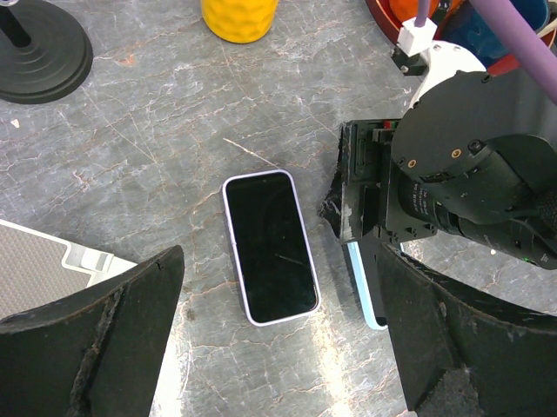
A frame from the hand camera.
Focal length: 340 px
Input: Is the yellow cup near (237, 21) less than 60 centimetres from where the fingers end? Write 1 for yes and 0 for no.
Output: 1
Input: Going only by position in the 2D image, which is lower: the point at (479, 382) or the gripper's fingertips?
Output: the point at (479, 382)
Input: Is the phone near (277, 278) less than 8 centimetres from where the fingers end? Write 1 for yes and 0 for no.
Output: 0
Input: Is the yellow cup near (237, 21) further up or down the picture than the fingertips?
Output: up
